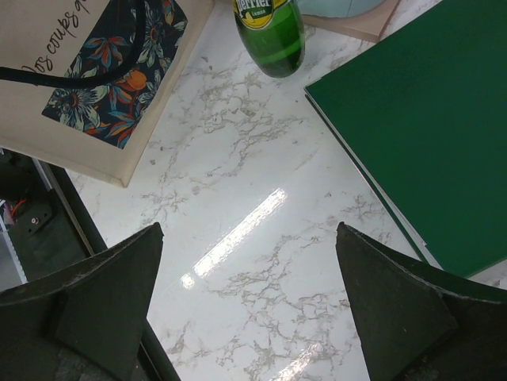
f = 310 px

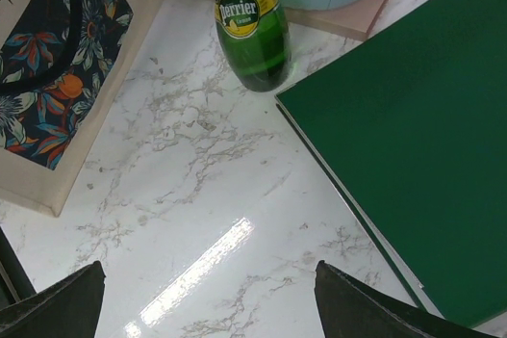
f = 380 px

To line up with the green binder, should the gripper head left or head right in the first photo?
Right.
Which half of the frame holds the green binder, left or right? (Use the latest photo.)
Right.
